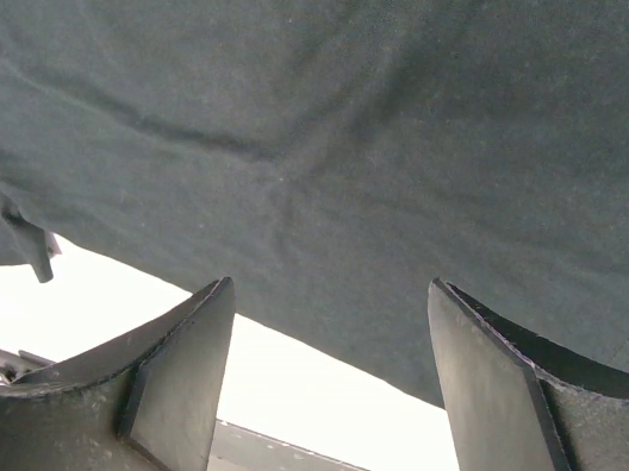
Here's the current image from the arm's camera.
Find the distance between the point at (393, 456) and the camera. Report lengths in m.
0.340
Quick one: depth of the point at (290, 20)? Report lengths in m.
0.186
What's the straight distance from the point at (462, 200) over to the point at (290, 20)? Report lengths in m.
0.102
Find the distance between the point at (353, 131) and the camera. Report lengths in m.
0.202
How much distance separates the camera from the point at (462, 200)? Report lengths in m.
0.197
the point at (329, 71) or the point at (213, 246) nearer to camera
point at (329, 71)
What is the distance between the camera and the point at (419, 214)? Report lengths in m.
0.211
